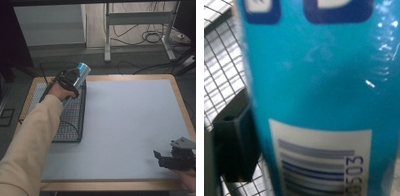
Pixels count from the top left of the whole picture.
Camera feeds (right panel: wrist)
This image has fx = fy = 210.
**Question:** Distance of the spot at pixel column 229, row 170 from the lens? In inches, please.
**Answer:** Approximately 3.2 inches

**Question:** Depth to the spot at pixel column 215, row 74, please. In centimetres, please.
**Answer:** Approximately 21.0 centimetres

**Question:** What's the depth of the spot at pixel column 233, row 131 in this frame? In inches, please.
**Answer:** Approximately 3.0 inches

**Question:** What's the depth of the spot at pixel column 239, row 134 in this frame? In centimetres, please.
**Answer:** Approximately 7.6 centimetres

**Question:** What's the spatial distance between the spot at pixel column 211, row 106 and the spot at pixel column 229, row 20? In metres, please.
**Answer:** Approximately 0.083 metres

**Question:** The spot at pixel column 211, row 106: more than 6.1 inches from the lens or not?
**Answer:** Yes

